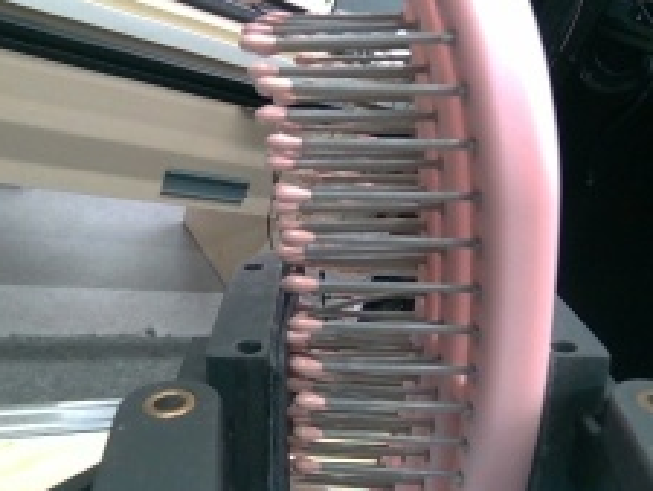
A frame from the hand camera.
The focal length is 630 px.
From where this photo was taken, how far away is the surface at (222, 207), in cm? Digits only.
151.6

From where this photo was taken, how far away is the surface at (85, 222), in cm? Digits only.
186.2

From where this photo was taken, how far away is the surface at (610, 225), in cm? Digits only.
138.1

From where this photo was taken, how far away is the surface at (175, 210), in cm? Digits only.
216.2

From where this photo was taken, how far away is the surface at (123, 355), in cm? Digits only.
142.8

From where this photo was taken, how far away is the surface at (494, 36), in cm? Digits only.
7.0

